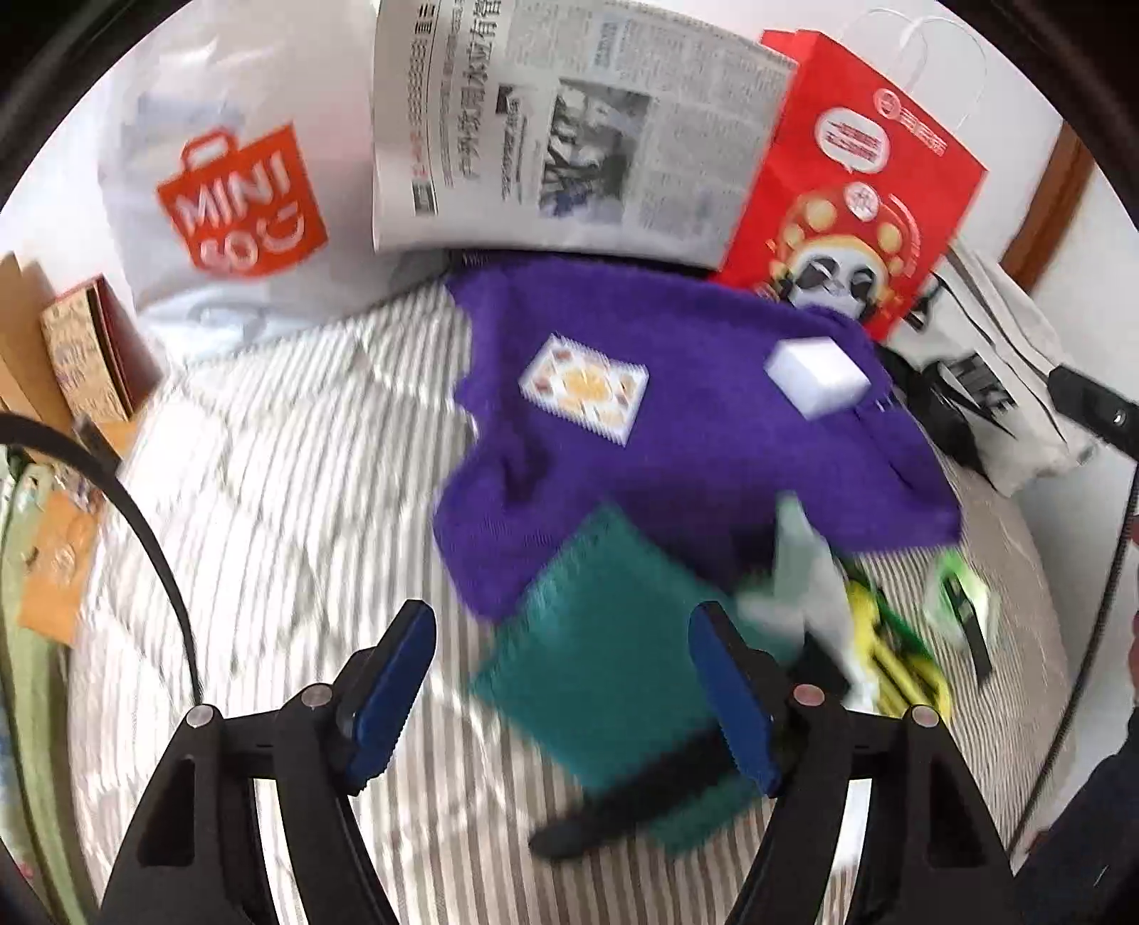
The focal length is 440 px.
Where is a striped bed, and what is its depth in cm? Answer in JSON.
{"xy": [298, 499], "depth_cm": 19.5}
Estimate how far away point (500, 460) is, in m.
0.180
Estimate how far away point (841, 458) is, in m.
0.272
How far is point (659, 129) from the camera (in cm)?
20.8
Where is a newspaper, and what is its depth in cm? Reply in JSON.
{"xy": [569, 136], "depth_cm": 21.0}
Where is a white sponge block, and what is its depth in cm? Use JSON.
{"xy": [816, 376], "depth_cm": 26.7}
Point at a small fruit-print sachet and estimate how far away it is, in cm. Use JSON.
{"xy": [585, 388], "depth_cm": 25.1}
